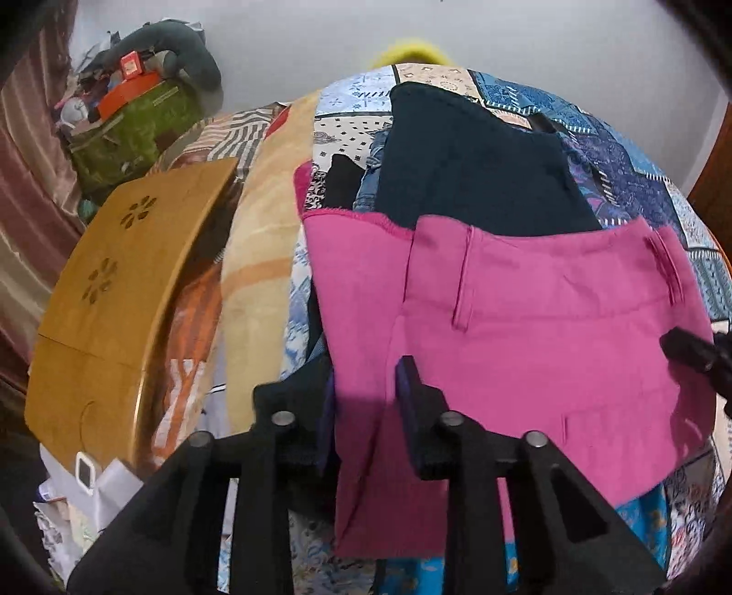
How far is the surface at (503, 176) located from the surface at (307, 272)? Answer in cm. 17.1 cm
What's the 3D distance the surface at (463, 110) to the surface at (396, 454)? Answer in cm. 23.7 cm
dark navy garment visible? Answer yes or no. Yes
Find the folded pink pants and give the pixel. (526, 321)
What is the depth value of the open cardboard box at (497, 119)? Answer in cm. Not in view
